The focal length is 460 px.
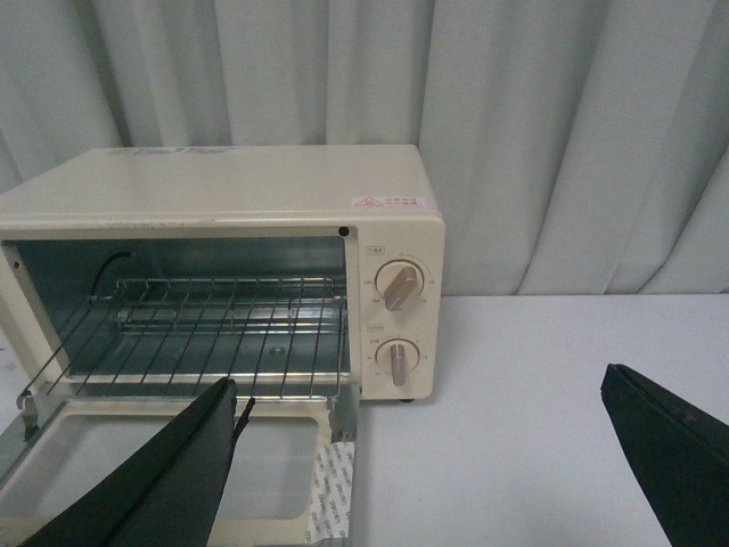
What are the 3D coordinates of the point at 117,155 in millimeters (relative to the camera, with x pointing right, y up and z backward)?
(-255, 127, -464)

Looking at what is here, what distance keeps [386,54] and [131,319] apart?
14.70 inches

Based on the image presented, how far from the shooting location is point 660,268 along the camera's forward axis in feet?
1.859

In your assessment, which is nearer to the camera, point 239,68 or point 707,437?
point 707,437

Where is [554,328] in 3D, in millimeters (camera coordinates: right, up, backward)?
(224, -59, -537)

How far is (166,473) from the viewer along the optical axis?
0.234 feet

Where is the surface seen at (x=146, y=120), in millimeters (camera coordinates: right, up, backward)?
(-241, 175, -495)

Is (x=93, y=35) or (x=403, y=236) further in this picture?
(x=93, y=35)

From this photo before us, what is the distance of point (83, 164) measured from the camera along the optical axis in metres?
0.439

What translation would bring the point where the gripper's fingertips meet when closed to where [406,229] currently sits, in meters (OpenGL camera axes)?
(0.021, 0.057, -0.216)

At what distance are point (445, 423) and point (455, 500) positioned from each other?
0.249 ft

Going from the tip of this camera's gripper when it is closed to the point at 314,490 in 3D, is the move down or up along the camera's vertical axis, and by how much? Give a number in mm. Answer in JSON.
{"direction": "down", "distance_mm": 139}

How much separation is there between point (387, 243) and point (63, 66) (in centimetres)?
38.4

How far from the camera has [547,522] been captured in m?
0.337

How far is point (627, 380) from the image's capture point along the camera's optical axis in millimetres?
92

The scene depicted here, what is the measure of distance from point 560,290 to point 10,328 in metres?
0.583

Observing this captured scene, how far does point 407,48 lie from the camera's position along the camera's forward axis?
0.433 metres

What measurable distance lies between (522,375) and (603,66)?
307 mm

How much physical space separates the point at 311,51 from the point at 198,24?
11.0 cm

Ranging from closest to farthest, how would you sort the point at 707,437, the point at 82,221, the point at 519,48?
the point at 707,437
the point at 82,221
the point at 519,48

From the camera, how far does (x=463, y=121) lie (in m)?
0.460

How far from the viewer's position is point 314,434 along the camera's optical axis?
403 millimetres

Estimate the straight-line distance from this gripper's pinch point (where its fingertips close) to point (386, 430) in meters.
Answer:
0.327

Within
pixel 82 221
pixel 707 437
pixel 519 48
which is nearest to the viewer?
pixel 707 437

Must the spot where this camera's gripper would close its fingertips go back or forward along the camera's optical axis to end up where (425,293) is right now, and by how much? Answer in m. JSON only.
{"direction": "forward", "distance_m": 0.242}

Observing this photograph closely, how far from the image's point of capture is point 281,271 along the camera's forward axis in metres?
0.531
